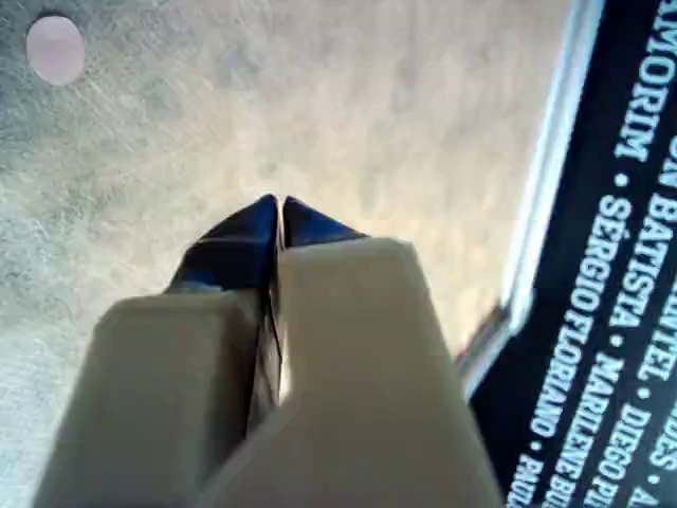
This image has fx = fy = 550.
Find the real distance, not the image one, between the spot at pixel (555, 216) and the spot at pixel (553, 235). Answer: 2.2 cm
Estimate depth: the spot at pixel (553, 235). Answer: 59.9 cm
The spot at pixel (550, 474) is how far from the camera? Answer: 73.1 cm
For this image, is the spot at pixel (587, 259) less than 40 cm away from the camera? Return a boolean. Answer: false
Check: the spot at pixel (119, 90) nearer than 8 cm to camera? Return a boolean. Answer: false
